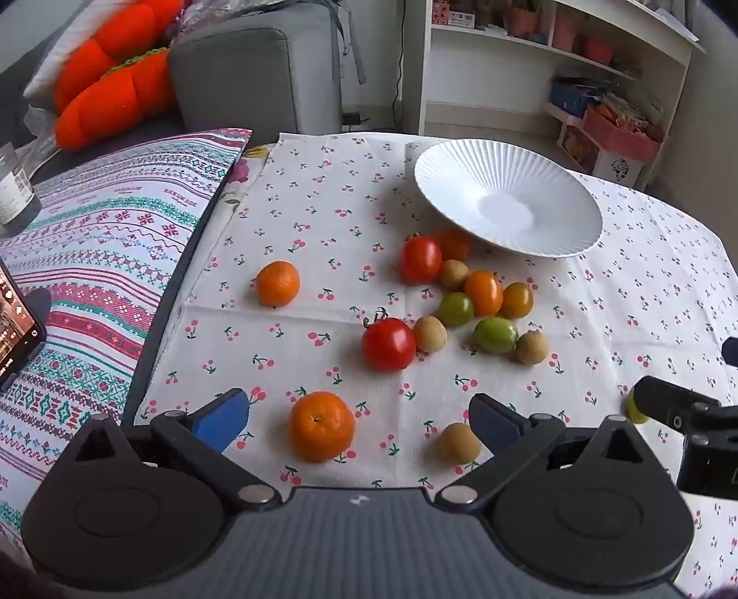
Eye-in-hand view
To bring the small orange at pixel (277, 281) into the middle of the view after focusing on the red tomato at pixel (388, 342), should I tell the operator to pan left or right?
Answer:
Left.
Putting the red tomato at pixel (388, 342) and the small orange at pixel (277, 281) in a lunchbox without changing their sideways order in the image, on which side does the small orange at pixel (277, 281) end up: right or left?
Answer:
Left.
